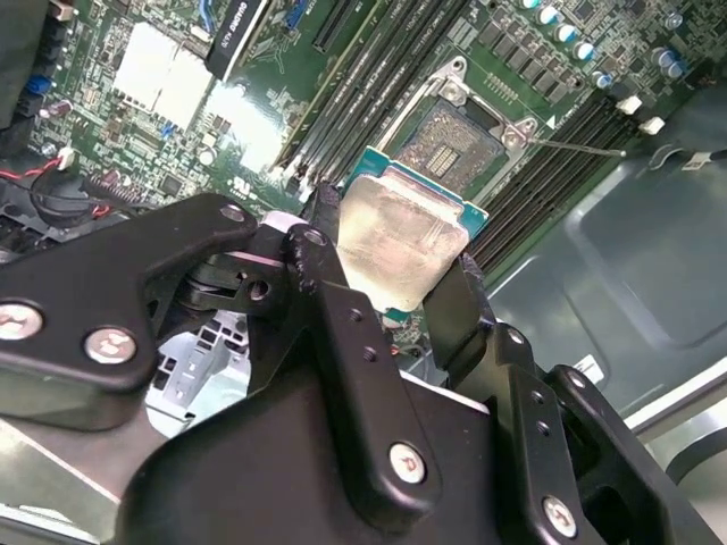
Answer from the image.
Q1. whats closer to the camera the cpu at (402, 228) or pixel (710, 108)
A1. The nearer one is the cpu at (402, 228).

Q2. Checking: how far is the locking lever at (575, 144) from my camera right now? Roughly is fine.
A2. I'd estimate 27 cm.

Q3. Report the depth value at pixel (412, 127). Roughly is fine.
A3. Roughly 26 cm.

Q4. Please report the distance between the lens and pixel (652, 210). Roughly is fine.
A4. 24 cm.

Q5. Estimate depth: pixel (384, 358). Roughly is fine.
A5. I'd say 8 cm.

Q6. Estimate the distance from the camera to pixel (33, 273). Roughly is fine.
A6. 6 cm from the camera.

Q7. What is the depth value of pixel (47, 76)? Roughly is fine.
A7. Approximately 25 cm.

